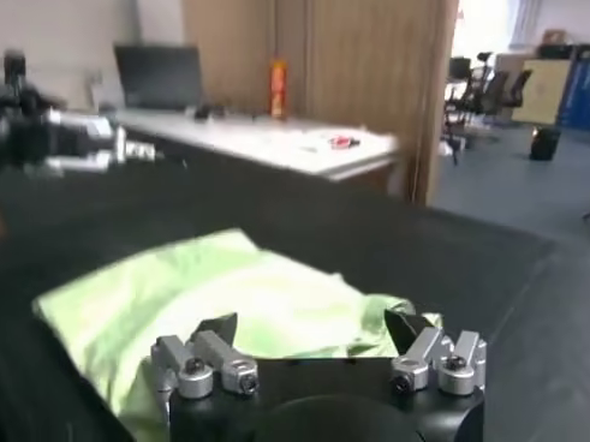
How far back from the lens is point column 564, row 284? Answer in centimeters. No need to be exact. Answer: 43
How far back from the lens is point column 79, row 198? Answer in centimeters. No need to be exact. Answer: 65
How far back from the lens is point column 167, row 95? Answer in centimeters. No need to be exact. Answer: 162
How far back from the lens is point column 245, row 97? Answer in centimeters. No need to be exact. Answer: 209
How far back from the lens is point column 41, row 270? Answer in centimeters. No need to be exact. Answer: 43
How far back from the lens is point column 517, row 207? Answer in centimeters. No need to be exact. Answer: 307
